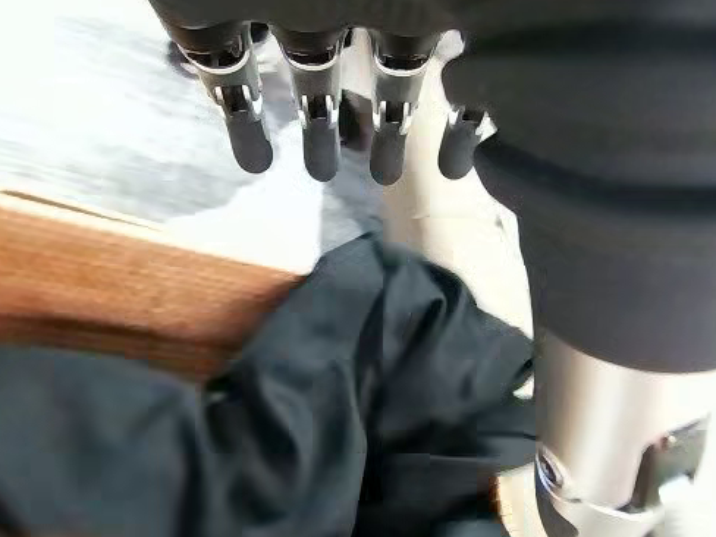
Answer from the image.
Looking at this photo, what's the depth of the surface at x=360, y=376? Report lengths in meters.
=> Approximately 0.255 m.
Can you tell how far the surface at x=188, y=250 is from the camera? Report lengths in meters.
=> It's roughly 0.261 m from the lens.
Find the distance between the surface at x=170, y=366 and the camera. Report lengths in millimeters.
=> That's 319 mm.
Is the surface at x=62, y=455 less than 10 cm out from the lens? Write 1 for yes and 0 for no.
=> 0
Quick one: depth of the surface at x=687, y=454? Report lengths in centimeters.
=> It's 6.8 cm away.
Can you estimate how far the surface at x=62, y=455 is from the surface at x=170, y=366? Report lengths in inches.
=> Around 4.2 in.
